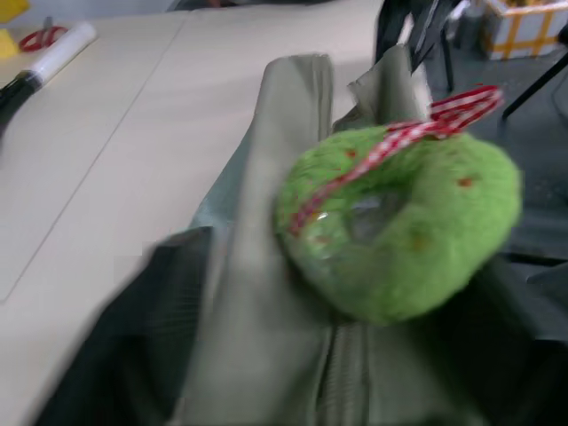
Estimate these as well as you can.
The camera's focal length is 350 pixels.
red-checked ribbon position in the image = (408, 136)
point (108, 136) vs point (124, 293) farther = Point (108, 136).
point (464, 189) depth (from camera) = 6.2 centimeters.
